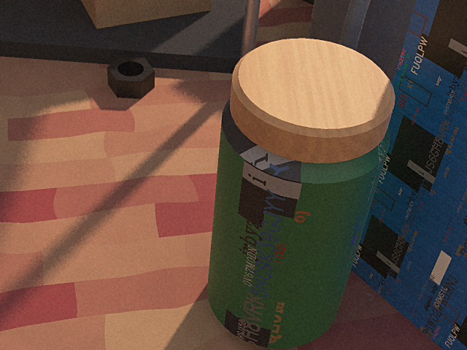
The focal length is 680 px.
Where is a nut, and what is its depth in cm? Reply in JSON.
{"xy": [130, 77], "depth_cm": 42.0}
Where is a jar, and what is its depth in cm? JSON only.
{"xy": [294, 187], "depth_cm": 23.0}
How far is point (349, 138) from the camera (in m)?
0.220
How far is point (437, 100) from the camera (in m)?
0.254
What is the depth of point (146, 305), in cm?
31.5
